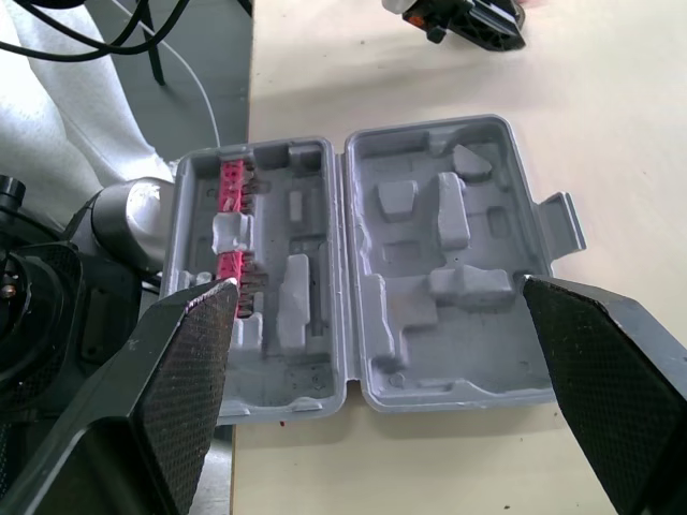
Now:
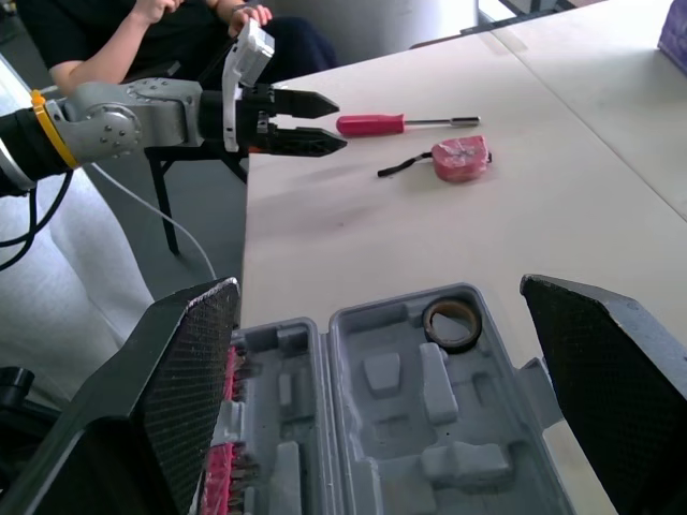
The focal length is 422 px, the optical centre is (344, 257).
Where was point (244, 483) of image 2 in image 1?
[253, 288]
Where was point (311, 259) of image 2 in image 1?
[326, 77]
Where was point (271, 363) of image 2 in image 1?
[280, 180]
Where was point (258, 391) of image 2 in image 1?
[266, 206]
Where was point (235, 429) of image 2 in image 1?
[244, 240]
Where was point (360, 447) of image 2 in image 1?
[368, 265]
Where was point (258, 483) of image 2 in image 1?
[266, 290]
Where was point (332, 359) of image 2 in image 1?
[346, 180]
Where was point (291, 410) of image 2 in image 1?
[301, 227]
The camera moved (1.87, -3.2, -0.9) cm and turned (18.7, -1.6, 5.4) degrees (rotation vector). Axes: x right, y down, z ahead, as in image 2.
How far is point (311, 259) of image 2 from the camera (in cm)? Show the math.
Match in image 1: (326, 77)
Lens distortion: small
Corrected for the turn = (326, 77) rotated by (-18.7, 1.6, -5.4) degrees = (329, 226)
Shift in y = 226 - 259 = -33 px
Pixels from centre = 226 - 257 = -31 px
Depth = (focal length * move down - pixels from centre * move ahead) / shift = (422 * (-3.2) - (-31) * (-0.9)) / (-33) = (-1350.4 - 27.9) / (-33) = -1378.3 / (-33) = 41.8 cm
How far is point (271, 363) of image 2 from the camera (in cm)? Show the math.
Match in image 1: (280, 180)
Lens distortion: small
Corrected for the turn = (280, 180) rotated by (-18.7, 1.6, -5.4) degrees = (292, 325)
Shift in y = 325 - 363 = -38 px
Pixels from centre = 325 - 257 = 68 px
Depth = (focal length * move down - pixels from centre * move ahead) / shift = (422 * (-3.2) - 68 * (-0.9)) / (-38) = (-1350.4 - (-61.2)) / (-38) = -1289.2 / (-38) = 33.9 cm
